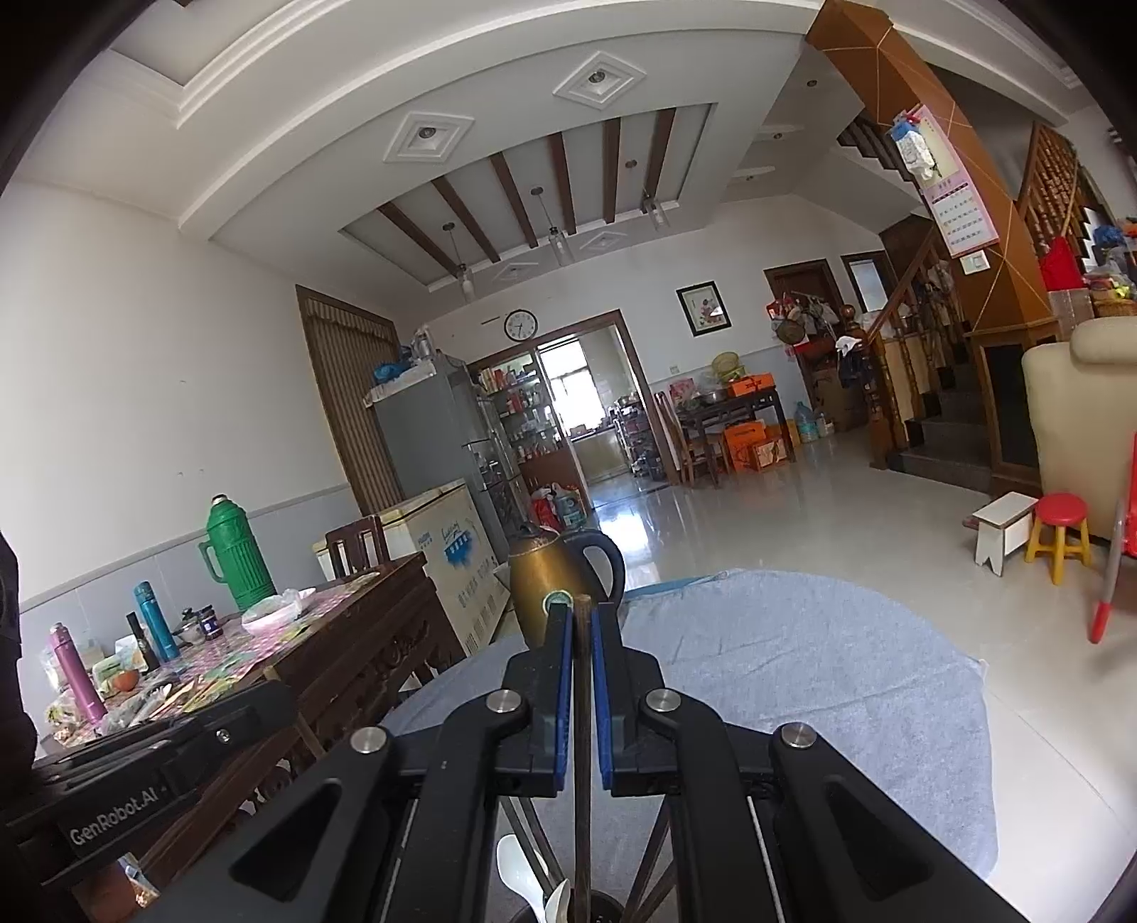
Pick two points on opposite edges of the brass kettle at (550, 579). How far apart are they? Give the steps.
True size ≈ 20.3 cm
Opposite edges: (513, 599), (616, 546)
Size in pixels = √((616 - 513)² + (599 - 546)²) = 116 px
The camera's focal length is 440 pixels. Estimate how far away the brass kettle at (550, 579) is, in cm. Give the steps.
Depth = focal length · true size / size in pixels = 440 · 20.3 / 116 = 77.0 cm
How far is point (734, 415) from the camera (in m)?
4.08
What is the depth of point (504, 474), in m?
3.76
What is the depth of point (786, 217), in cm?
402.9
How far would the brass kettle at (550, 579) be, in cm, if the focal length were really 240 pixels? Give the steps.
Depth = focal length · true size / size in pixels = 240 · 20.3 / 116 = 42.0 cm
